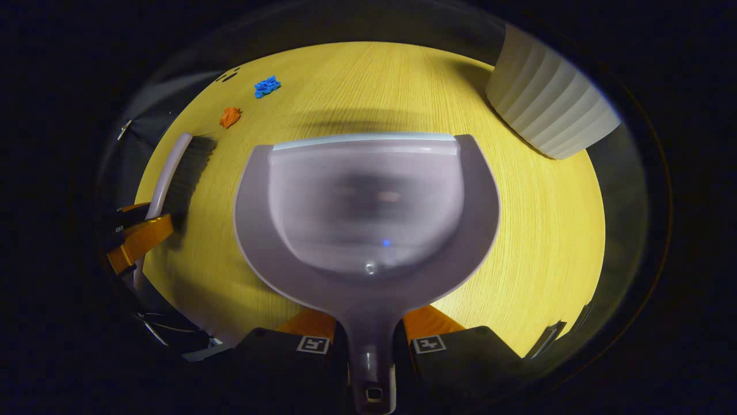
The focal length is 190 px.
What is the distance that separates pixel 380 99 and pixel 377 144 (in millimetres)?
100

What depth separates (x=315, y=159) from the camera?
6.18 inches

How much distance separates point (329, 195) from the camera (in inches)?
5.96

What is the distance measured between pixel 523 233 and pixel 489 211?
76mm

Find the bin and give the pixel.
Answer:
[550,109]

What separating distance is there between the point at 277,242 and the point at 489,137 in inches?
10.16

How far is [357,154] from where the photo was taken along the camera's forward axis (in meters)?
0.156

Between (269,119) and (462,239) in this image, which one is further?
(269,119)

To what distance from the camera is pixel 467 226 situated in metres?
0.131

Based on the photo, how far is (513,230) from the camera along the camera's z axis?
14.1 cm

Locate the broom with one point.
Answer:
(175,170)

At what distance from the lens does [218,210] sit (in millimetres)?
156

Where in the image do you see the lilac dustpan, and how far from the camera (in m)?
[366, 213], 0.147 m

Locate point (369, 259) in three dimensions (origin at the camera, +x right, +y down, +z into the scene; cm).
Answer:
(0.0, 4.1, 13.7)

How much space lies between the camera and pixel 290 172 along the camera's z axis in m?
0.156

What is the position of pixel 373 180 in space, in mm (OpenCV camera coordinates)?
(4, -30, 153)

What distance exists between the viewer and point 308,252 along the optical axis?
139 mm

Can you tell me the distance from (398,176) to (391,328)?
0.424ft
